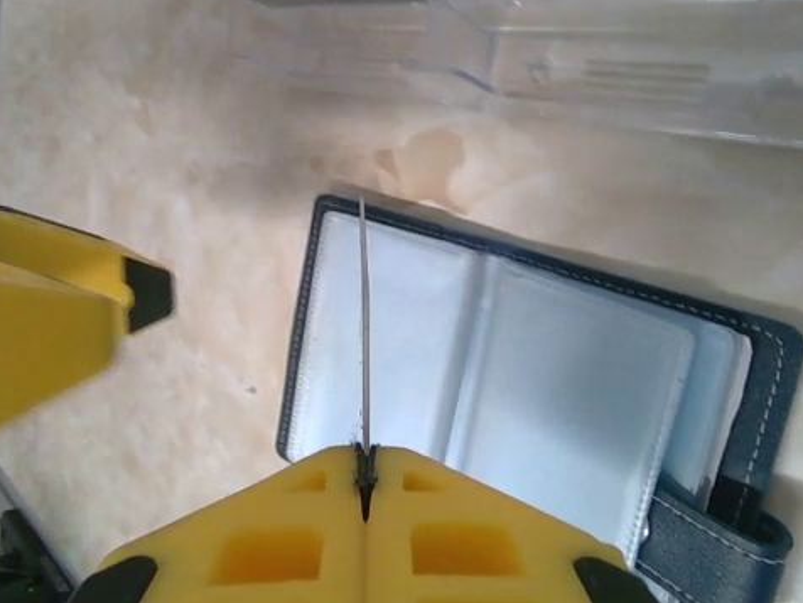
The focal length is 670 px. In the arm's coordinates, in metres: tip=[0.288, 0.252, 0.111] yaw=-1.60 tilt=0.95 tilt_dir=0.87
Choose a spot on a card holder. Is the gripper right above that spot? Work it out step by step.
Card holder: at (719, 556)
Spot straight below the gripper: (640, 408)
Gap right in the picture ~ 0.017 m
Gap up in the picture ~ -0.029 m
Picture right, in the arm's axes = (cos(yaw), sin(yaw)) = (cos(-1.60), sin(-1.60)) = (-0.029, -1.000)
Picture up, in the arm's axes = (-sin(yaw), cos(yaw)) = (1.000, -0.029)
Move = gap right * picture right + gap up * picture up = 0.017 * (-0.029, -1.000) + (-0.029) * (1.000, -0.029) = (-0.029, -0.016) m
Target = tip + move = (0.288, 0.252) + (-0.029, -0.016) = (0.259, 0.236) m
Length of the move = sqrt((-0.029)**2 + (-0.016)**2) = 0.033 m
Lined up (within 0.02 m)? 0.033 >= 0.02, so no
